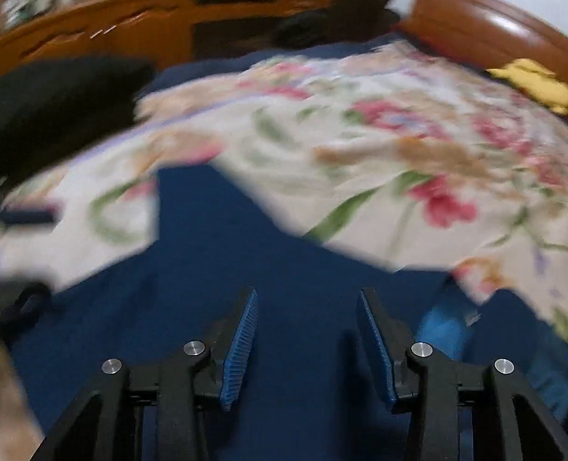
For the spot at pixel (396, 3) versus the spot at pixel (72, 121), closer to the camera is the spot at pixel (72, 121).
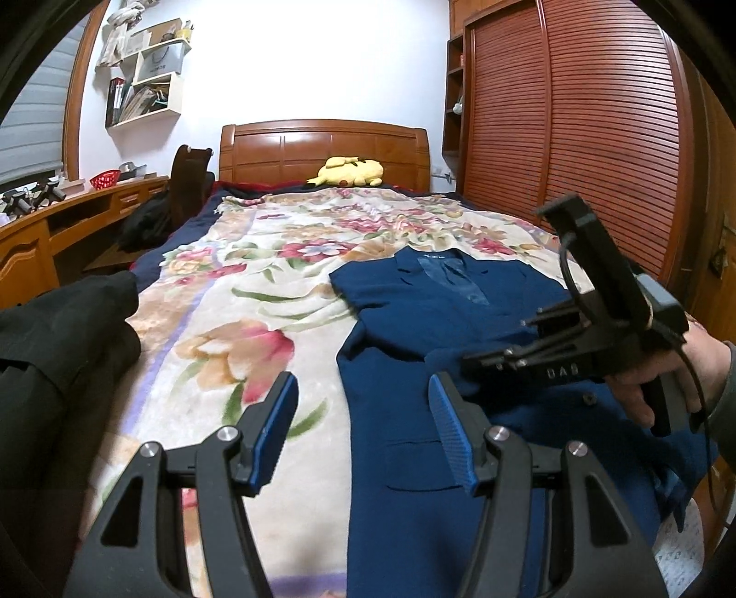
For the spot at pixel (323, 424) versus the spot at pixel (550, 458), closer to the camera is the spot at pixel (550, 458).
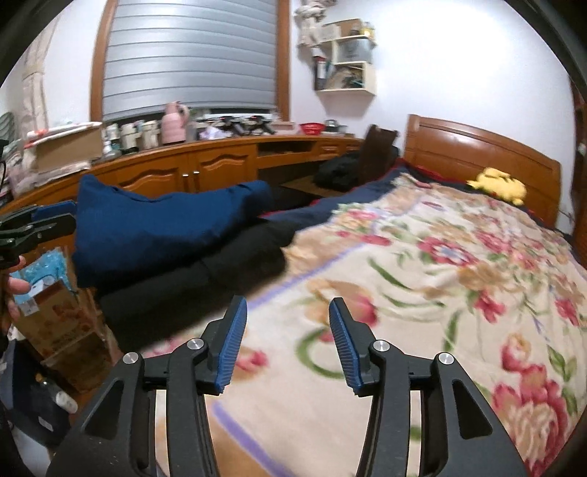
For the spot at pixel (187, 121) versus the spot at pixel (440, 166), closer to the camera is the spot at pixel (187, 121).
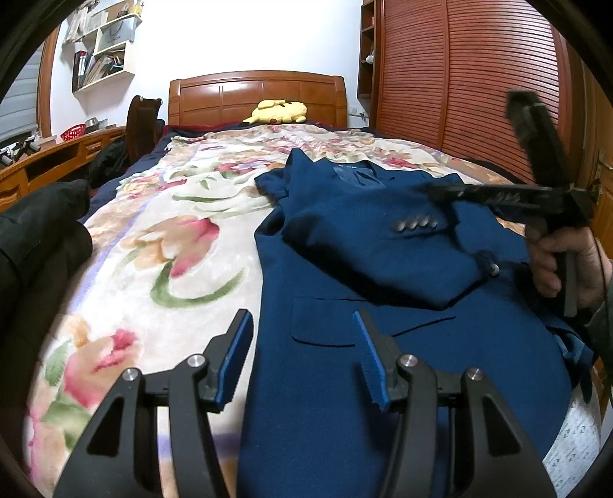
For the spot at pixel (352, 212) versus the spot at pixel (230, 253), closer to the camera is the spot at pixel (352, 212).
